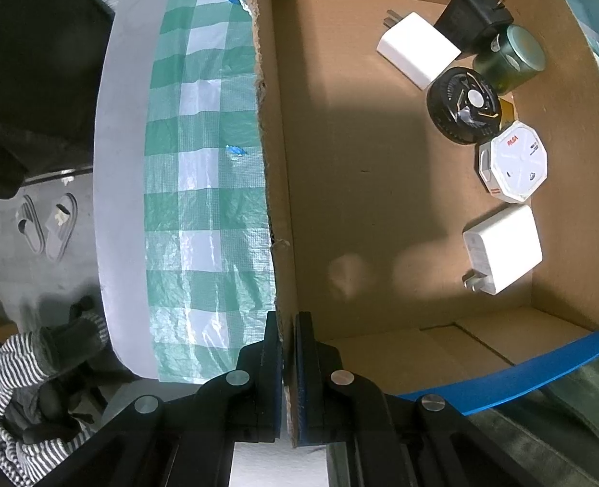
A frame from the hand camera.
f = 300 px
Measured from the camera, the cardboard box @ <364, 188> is 20.3 cm away.
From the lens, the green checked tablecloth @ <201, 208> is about 20.4 cm away.
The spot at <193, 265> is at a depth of 20.7 cm.
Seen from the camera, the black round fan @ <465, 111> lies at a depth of 17.2 cm.
